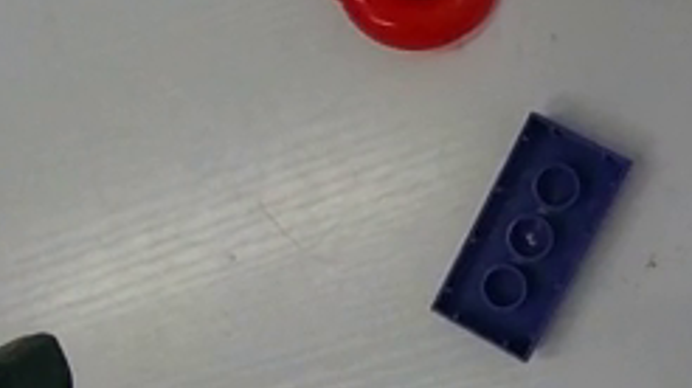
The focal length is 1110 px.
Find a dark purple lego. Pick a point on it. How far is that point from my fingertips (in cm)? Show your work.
Where the fingertips would meet: pixel (377, 368), depth ~ 14.9 cm
Dark purple lego: pixel (558, 181), depth ~ 31.4 cm
Forward = object depth - fingertip depth = 31.4 - 14.9 = 16.5 cm
Right of the fingertips ~ 4.5 cm
Down from the fingertips ~ -3.2 cm
Distance = sqrt(forward**2 + right**2 + down**2) = sqrt(16.5**2 + 4.5**2 + (-3.2)**2) = 17.4 cm
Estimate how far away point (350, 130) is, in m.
0.337
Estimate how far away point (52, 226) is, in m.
0.366
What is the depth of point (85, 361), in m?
0.364
